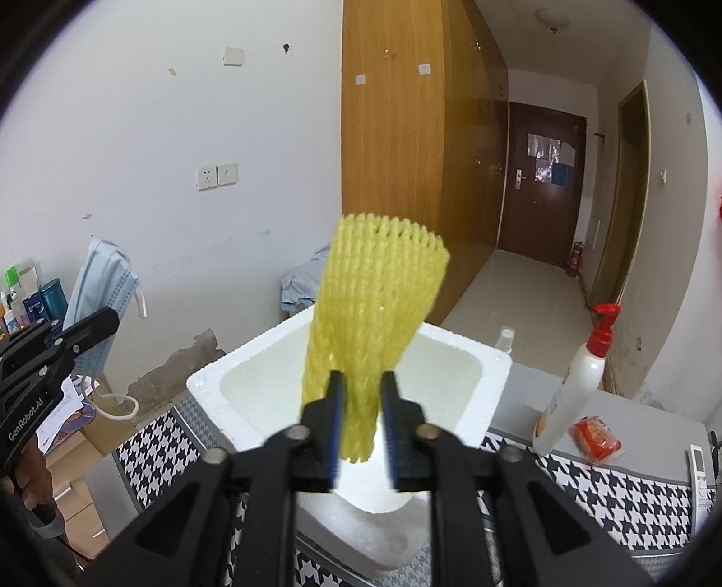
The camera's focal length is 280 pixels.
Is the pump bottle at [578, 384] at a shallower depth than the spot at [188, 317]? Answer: yes
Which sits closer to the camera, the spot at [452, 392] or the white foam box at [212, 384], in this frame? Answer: white foam box at [212, 384]
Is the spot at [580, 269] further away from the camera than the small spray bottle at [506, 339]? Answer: yes
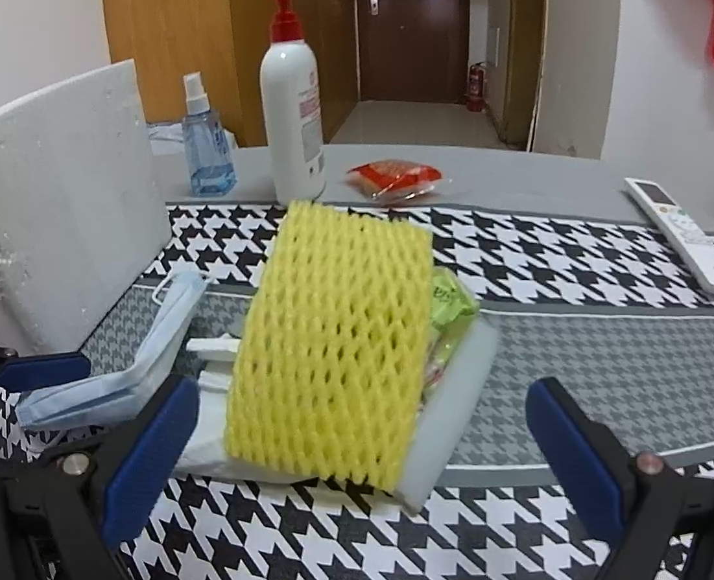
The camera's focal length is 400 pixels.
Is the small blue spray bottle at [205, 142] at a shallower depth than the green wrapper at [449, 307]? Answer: no
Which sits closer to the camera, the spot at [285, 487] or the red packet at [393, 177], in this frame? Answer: spot at [285, 487]
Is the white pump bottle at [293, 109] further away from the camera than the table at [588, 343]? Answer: yes
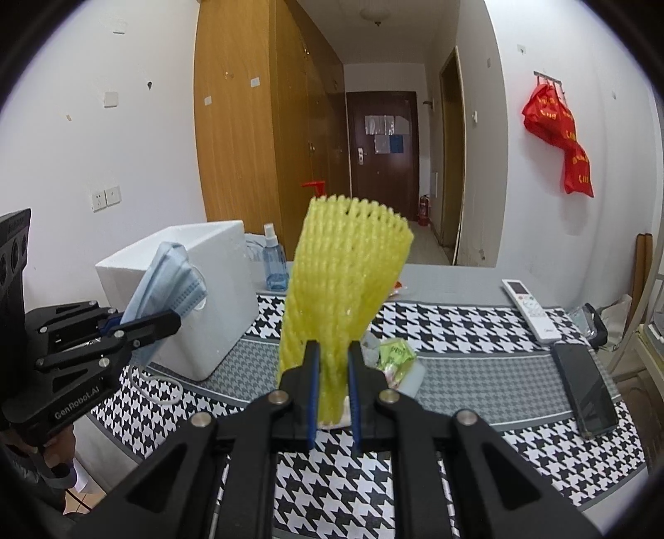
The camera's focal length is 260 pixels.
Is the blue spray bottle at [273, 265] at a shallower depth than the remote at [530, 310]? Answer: no
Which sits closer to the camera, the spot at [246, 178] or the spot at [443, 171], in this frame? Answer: spot at [246, 178]
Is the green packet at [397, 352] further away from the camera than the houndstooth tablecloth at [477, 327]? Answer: no
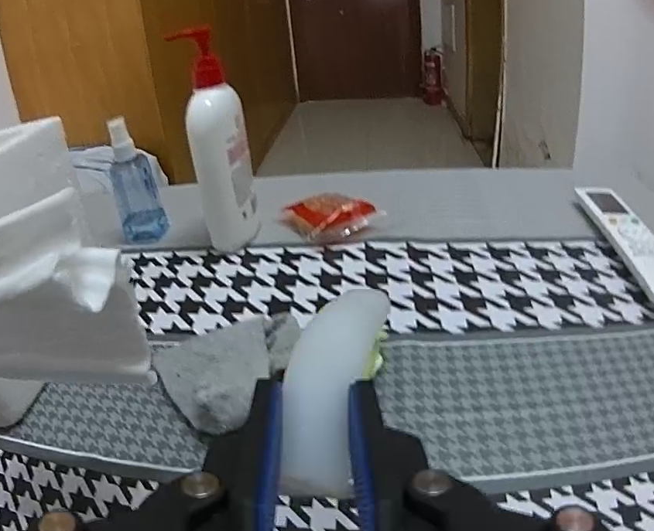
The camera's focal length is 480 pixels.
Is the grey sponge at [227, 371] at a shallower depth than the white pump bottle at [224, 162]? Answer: yes
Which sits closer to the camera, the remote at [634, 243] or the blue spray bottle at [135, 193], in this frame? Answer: remote
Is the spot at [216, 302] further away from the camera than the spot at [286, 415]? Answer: yes
